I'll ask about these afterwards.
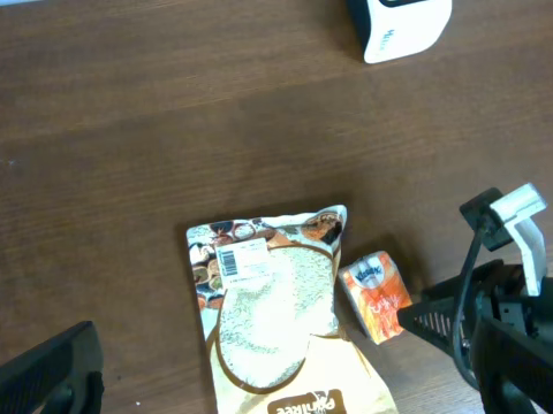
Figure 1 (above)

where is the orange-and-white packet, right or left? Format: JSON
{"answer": "right"}
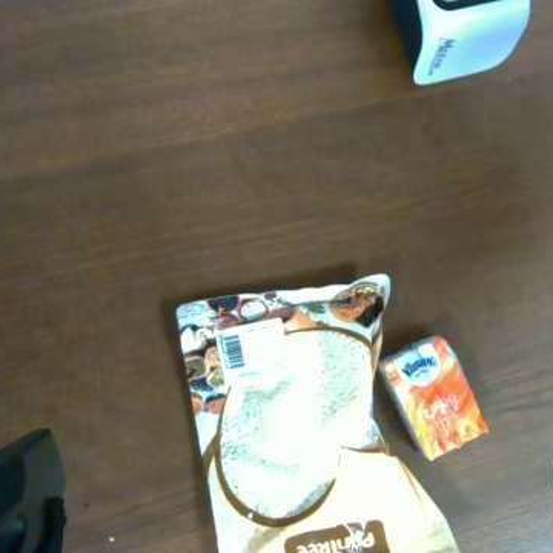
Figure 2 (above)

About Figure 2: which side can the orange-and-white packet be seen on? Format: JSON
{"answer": "right"}
